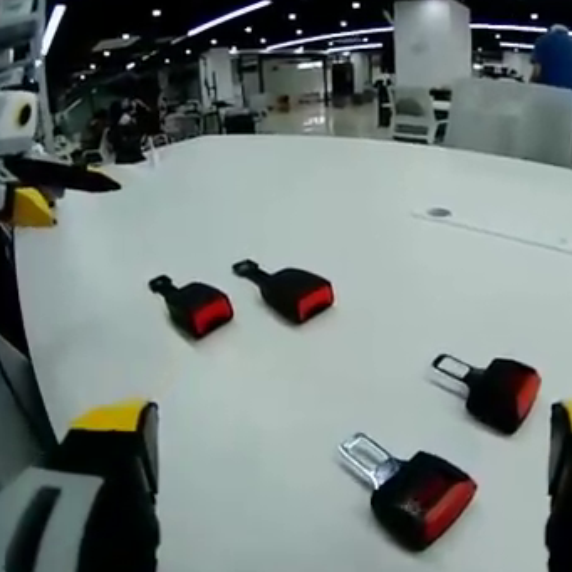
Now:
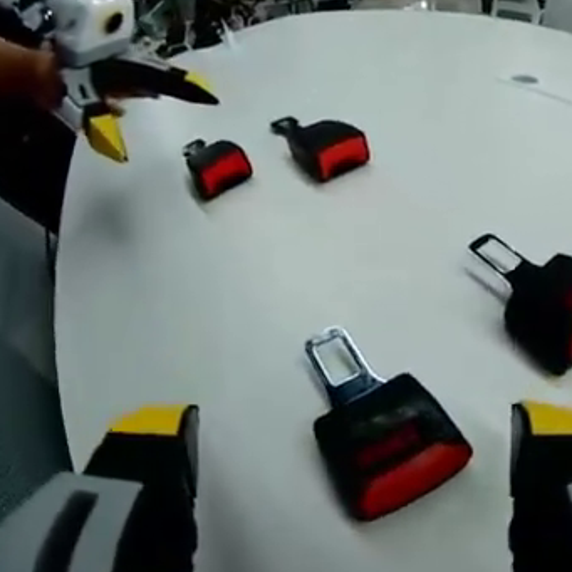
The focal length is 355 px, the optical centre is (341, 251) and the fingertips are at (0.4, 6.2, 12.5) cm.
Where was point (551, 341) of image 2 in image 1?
[502, 414]
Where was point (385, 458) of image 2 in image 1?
[428, 501]
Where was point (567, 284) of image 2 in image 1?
[505, 377]
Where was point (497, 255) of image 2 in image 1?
[452, 367]
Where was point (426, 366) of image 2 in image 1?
[424, 447]
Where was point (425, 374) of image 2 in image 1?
[431, 450]
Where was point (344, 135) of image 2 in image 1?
[314, 283]
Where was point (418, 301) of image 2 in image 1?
[403, 406]
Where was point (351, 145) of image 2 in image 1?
[321, 292]
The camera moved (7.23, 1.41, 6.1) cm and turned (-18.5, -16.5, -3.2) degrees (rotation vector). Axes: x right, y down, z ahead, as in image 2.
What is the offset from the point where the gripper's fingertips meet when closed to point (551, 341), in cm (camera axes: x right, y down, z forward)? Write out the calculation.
Match in image 1: (502, 414)
Lens distortion: too large to triangulate
Estimated depth ≈ 13.2 cm
Right of the camera ≈ 9.2 cm
Down from the camera ≈ 3.9 cm
Offset = (right, down, depth) - fingertips = (9.2, 3.9, 13.2) - (0.4, 6.2, 12.5) = (8.8, -2.3, 0.7) cm
If I closed now, would that point be between the fingertips? no
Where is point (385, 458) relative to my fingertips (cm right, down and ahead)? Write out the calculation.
Match in image 1: (428, 501)
Lens distortion: too large to triangulate
Estimated depth ≈ 10.5 cm
Right of the camera ≈ 1.5 cm
Down from the camera ≈ 7.0 cm
Offset = (right, down, depth) - fingertips = (1.5, 7.0, 10.5) - (0.4, 6.2, 12.5) = (1.1, 0.8, -2.0) cm
If I closed now, would that point be between the fingertips? yes
